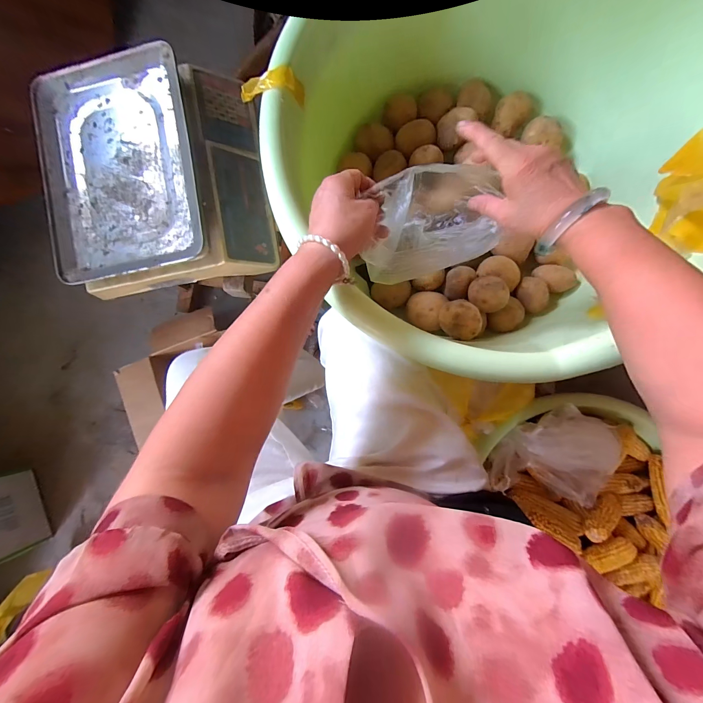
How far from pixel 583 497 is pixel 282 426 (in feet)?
2.064

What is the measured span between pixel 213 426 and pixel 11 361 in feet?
4.360

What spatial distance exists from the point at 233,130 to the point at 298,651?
64.1 centimetres

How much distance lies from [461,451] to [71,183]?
0.675 meters

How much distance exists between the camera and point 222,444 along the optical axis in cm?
22.2

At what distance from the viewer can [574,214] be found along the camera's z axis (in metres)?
0.269

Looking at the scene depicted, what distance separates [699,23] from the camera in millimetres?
361

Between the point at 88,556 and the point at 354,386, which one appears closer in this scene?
the point at 88,556

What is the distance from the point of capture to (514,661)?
0.138 metres

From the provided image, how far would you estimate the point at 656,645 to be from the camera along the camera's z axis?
139 mm

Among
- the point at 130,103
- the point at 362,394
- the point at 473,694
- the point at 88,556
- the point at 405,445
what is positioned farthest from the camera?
the point at 130,103

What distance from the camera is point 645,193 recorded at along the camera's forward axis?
47.5 cm

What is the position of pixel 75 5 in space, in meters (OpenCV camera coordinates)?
(-0.795, -0.995, 0.881)

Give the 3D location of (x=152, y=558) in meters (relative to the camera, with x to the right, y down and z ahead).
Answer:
(-0.104, 0.108, 0.160)

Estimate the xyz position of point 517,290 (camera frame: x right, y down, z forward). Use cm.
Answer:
(27.3, -10.0, 50.2)

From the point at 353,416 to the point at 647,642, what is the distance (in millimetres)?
298

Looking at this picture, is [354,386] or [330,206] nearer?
[330,206]

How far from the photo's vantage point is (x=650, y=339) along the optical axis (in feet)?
0.774

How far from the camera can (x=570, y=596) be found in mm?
148

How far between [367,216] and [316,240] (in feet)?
0.183

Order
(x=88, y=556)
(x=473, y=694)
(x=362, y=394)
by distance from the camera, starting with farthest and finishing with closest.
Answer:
(x=362, y=394) → (x=88, y=556) → (x=473, y=694)

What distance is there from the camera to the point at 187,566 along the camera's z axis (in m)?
0.174
